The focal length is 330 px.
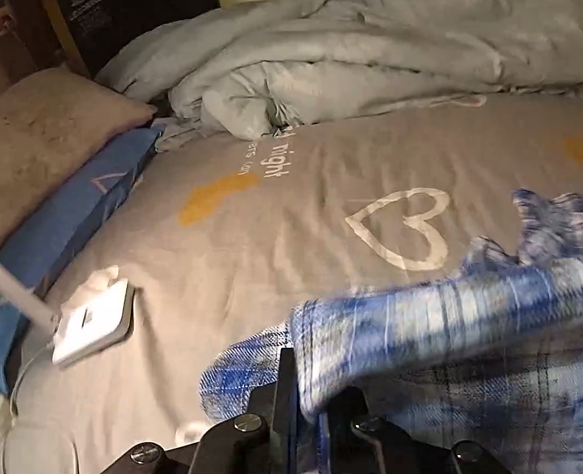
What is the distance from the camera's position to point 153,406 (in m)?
0.232

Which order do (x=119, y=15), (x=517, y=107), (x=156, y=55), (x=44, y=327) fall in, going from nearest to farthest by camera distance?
(x=44, y=327), (x=517, y=107), (x=156, y=55), (x=119, y=15)

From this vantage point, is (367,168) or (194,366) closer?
(194,366)

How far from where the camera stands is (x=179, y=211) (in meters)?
0.495

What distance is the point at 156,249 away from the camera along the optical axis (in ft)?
1.412

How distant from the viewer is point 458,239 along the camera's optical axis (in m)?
0.292

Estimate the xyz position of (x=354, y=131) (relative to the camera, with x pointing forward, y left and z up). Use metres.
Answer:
(0.525, -0.103, 0.176)

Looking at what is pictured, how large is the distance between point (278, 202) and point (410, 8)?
1.650 feet

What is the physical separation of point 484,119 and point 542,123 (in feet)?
0.337

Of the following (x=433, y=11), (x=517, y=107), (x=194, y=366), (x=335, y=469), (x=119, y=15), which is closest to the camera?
(x=335, y=469)

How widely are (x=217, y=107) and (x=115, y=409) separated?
0.535 meters

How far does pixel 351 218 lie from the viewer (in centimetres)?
36.3

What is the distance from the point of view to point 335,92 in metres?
0.536

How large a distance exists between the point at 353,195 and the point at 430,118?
0.234 metres

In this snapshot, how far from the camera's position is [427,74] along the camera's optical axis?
497 mm

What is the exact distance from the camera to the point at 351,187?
0.414 meters

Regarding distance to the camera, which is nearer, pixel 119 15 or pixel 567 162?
pixel 567 162

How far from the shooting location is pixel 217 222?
43.0cm

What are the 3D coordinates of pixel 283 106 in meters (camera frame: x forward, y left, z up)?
(0.586, 0.015, 0.245)

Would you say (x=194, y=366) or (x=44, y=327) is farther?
(x=44, y=327)

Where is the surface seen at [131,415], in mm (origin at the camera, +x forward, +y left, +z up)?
(230, 140, -150)

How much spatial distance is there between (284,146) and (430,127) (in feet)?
0.803

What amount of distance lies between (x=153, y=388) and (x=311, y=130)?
1.572ft
